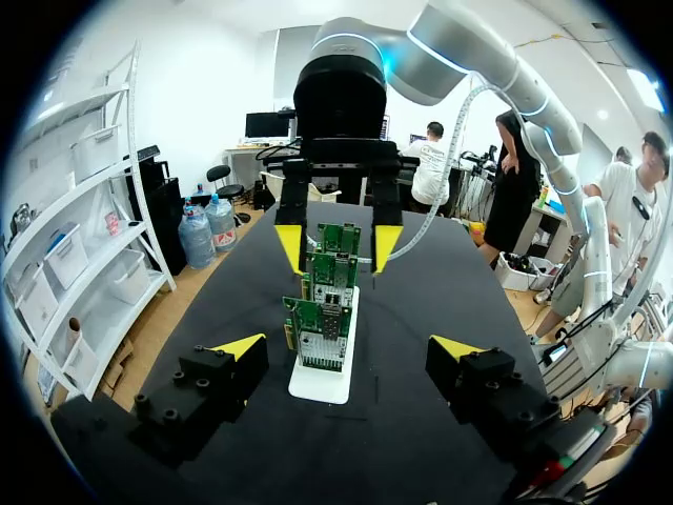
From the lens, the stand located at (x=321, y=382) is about 0.26 m away.
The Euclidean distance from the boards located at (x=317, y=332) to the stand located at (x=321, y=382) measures 0.11 m.
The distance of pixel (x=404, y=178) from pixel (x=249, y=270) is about 2.44 m.
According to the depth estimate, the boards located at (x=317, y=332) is 0.21 m from the camera.
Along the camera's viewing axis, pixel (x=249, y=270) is 0.44 m out.
